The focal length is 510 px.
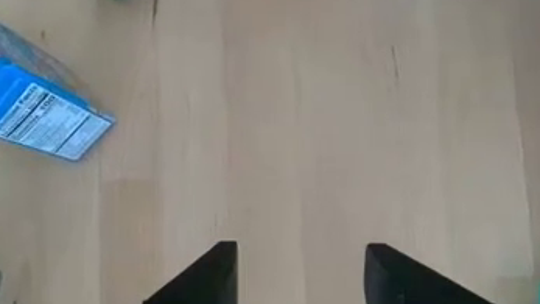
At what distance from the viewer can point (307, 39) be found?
0.35 meters

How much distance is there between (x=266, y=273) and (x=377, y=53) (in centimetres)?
16.2

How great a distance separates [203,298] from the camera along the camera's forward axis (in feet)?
0.25

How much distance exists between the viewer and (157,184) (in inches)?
13.70

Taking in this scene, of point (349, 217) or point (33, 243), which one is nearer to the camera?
point (349, 217)

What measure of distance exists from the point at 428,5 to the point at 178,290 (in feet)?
1.02

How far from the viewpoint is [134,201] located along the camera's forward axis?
34.9 centimetres

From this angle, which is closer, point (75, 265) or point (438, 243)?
point (438, 243)

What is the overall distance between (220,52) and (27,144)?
141 millimetres

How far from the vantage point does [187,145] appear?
13.76 inches

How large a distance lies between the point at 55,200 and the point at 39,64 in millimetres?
106

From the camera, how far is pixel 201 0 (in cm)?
36.5

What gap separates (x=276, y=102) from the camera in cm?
34.5

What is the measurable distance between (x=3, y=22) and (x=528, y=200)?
0.39 m

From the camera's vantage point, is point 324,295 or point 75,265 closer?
point 324,295

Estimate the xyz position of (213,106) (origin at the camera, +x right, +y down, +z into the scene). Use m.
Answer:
(-0.039, -0.031, 0.351)

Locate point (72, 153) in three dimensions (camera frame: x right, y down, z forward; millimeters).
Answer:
(-135, 1, 342)

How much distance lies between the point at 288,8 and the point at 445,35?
0.11 meters

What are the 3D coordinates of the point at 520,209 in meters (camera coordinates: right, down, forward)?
(0.154, 0.036, 0.312)

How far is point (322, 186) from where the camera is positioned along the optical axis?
33.2cm

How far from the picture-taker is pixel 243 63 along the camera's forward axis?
0.35 meters
